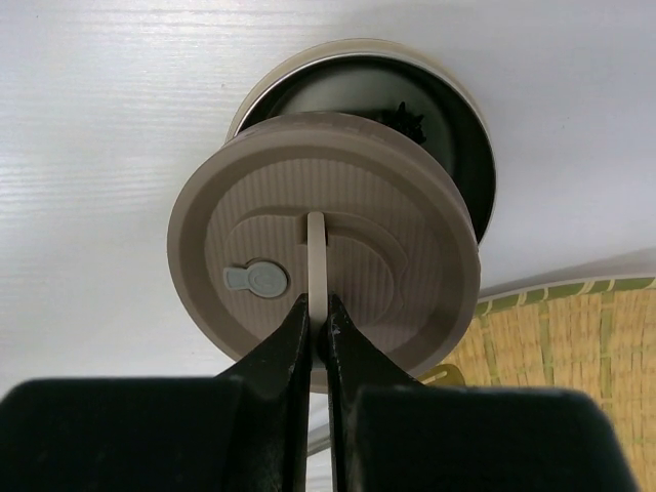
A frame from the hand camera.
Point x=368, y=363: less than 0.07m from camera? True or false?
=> False.
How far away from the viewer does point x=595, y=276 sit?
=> 0.231m.
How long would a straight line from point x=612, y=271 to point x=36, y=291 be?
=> 0.348m.
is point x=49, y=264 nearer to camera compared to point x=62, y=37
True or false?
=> False.
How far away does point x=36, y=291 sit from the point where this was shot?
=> 0.249m.
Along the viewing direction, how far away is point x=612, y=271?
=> 0.230m.
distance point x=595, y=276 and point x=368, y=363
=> 0.207m.
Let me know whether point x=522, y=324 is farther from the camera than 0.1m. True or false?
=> True.
